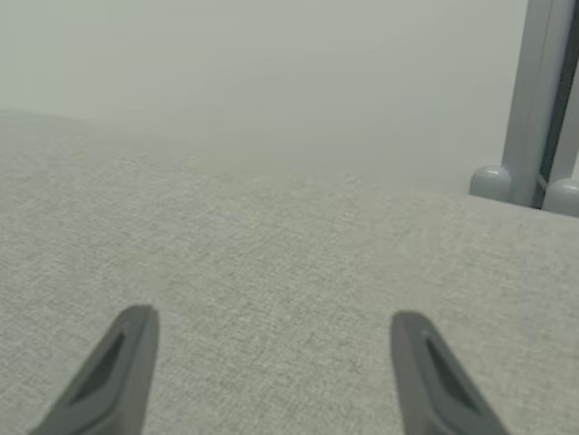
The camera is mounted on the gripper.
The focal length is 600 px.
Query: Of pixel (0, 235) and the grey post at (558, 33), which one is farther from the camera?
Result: The grey post at (558, 33)
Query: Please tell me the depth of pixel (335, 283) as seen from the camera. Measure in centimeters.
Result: Approximately 24.6 centimetres
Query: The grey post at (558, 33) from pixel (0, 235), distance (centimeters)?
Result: Approximately 45.2 centimetres
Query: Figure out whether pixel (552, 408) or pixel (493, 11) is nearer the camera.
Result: Pixel (552, 408)
